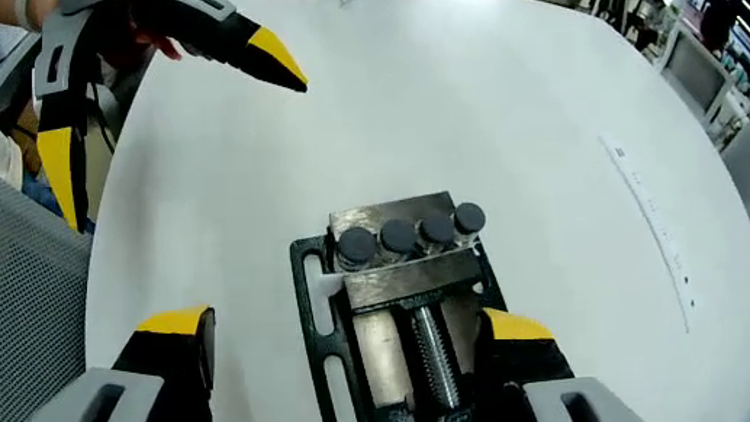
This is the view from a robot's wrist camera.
Question: The dark grey rubber stopper at x=356, y=242: how wide (mm)? Answer in JSON.
Answer: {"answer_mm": 18}

Question: What is the distance between the camera and the dark grey rubber stopper at x=356, y=242 (mm)? Answer in JSON.
Answer: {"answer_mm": 150}

Question: The dark grey rubber stopper at x=356, y=242 from the dark round rubber stopper at x=469, y=213, distance (mm)? Answer in JSON.
Answer: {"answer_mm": 66}

